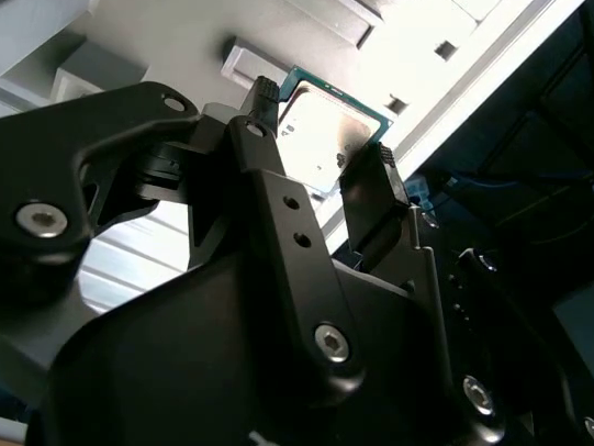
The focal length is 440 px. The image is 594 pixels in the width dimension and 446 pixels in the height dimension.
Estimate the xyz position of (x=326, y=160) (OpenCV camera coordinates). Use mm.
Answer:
(11, -23, 159)

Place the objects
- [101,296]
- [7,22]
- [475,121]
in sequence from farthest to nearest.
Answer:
[475,121] > [101,296] > [7,22]

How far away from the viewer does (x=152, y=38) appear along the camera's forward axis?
0.730ft

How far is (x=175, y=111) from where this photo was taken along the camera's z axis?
107 millimetres

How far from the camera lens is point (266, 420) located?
6.2 cm

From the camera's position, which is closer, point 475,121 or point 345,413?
point 345,413

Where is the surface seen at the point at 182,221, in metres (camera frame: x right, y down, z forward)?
(-0.083, -0.001, 0.316)

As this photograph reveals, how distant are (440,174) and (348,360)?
129.9 cm

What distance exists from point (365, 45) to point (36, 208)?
18.9 cm

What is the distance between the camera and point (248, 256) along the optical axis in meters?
0.086

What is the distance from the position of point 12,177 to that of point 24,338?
2.5 cm

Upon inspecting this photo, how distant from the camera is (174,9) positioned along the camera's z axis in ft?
0.699

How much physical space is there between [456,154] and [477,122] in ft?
0.349

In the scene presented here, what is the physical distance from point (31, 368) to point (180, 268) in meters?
0.293

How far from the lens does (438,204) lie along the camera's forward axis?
135.8 cm

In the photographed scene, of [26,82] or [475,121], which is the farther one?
[475,121]

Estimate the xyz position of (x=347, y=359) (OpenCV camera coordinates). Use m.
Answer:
(0.008, 0.021, 0.068)

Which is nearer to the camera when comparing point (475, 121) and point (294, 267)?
point (294, 267)

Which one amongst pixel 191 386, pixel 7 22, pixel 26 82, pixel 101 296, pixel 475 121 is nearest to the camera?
pixel 191 386

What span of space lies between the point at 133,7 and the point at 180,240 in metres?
0.167

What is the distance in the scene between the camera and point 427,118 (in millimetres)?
266

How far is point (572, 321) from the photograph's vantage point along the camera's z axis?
1.132 metres

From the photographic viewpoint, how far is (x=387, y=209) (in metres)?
0.135
